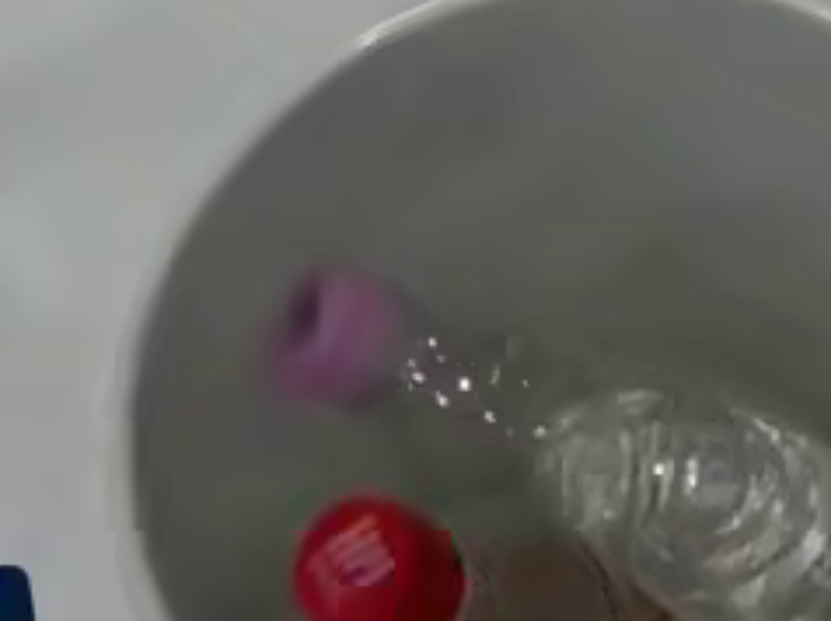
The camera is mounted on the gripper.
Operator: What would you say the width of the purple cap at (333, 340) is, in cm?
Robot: 3.1 centimeters
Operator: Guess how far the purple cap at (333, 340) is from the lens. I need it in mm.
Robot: 353 millimeters
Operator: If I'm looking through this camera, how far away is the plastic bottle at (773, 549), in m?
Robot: 0.381 meters
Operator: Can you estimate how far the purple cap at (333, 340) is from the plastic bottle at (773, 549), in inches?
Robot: 5.3 inches
